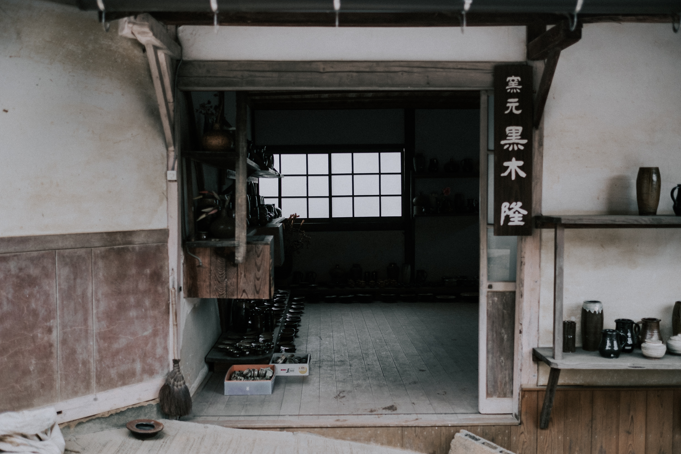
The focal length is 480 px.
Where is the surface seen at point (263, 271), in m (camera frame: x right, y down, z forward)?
(-0.51, 0.30, 3.24)

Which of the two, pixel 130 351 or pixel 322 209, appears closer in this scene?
pixel 130 351

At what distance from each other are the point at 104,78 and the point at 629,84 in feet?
10.4

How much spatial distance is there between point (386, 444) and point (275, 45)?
2.59 m

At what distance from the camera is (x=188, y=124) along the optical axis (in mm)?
3363

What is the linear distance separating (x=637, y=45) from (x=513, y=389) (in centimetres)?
232

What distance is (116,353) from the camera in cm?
282

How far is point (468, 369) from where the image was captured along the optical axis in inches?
158

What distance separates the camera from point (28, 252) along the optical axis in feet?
8.19

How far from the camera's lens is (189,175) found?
130 inches

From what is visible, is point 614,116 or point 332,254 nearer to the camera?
point 614,116

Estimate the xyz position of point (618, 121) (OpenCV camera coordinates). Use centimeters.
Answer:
(175, -66, 305)

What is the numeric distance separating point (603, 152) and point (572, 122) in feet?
0.90

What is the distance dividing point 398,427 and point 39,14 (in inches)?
121

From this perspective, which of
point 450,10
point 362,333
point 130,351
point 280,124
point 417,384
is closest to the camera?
point 450,10

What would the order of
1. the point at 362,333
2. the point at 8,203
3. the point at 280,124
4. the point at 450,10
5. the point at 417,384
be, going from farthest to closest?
the point at 280,124, the point at 362,333, the point at 417,384, the point at 8,203, the point at 450,10

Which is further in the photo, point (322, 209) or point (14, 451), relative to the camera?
point (322, 209)

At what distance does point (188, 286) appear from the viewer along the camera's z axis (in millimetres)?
3222

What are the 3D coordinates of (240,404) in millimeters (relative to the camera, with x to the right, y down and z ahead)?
(-681, 1214, 3311)

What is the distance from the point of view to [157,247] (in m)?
2.94

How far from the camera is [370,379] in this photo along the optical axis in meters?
3.78

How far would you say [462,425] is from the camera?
120 inches

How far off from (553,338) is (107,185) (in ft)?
9.09
